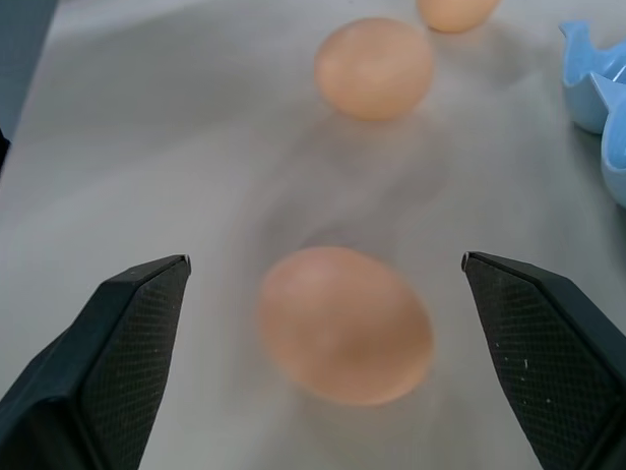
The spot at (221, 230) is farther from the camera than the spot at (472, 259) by forty-one millimetres.
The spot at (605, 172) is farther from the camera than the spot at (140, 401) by seventy millimetres.
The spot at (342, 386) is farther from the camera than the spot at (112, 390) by forty-eight millimetres.
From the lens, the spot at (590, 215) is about one hundred fifty millimetres away.
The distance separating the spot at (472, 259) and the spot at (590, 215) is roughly eighty-three millimetres.
